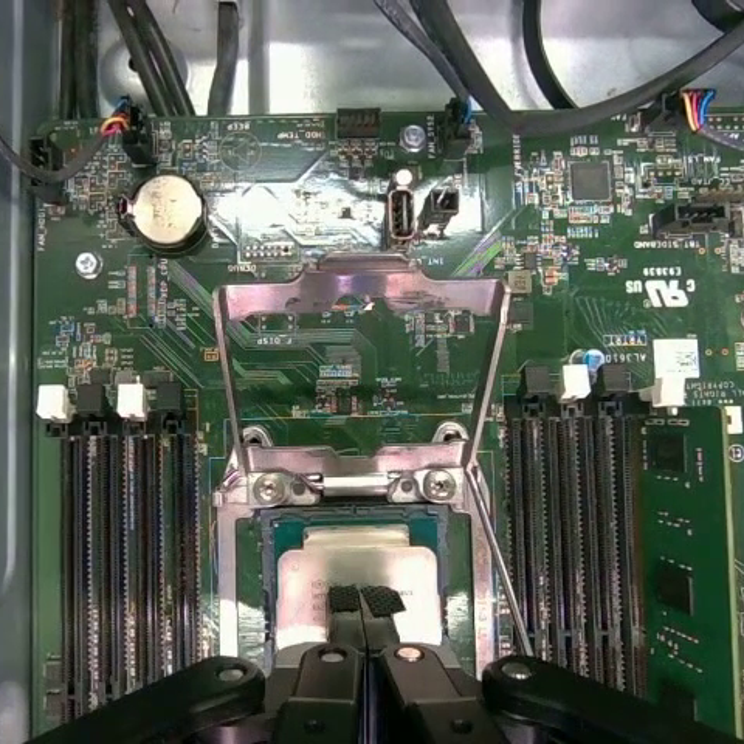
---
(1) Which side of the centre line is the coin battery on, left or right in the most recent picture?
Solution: Left
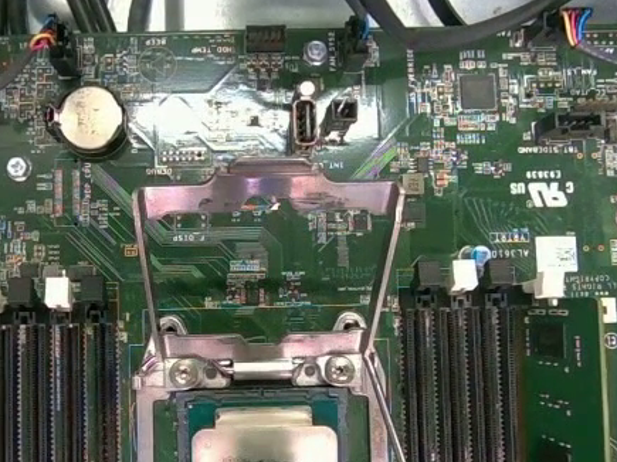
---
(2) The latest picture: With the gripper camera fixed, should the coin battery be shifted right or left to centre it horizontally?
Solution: Right
